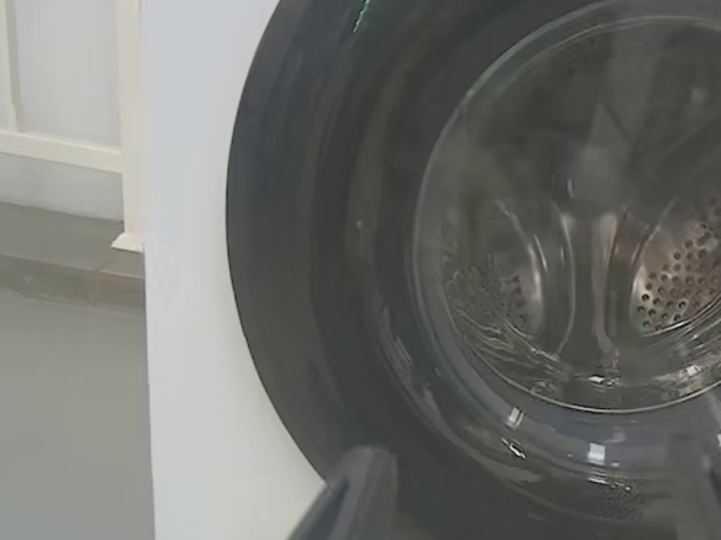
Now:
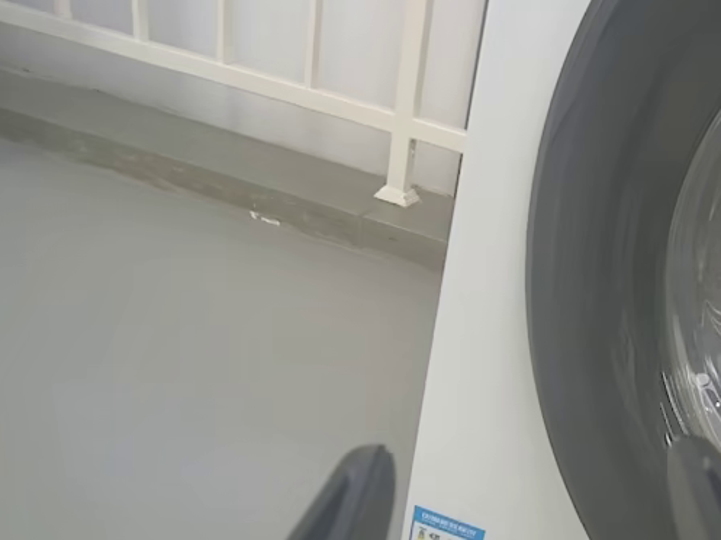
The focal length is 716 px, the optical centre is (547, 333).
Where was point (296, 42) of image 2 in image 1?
out of view
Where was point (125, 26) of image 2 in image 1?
out of view
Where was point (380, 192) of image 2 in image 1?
[118, 240]
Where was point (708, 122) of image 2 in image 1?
[436, 139]
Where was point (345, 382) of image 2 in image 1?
[93, 469]
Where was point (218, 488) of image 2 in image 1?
out of view
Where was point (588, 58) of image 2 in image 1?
[281, 76]
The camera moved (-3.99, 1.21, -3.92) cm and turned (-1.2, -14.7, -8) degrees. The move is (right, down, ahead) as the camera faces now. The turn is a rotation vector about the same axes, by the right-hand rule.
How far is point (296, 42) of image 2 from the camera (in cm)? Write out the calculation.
Same point in image 1: out of view, so can't triangulate
Depth: about 123.3 cm
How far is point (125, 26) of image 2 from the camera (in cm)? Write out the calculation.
Same point in image 1: out of view, so can't triangulate
Depth: about 129.0 cm
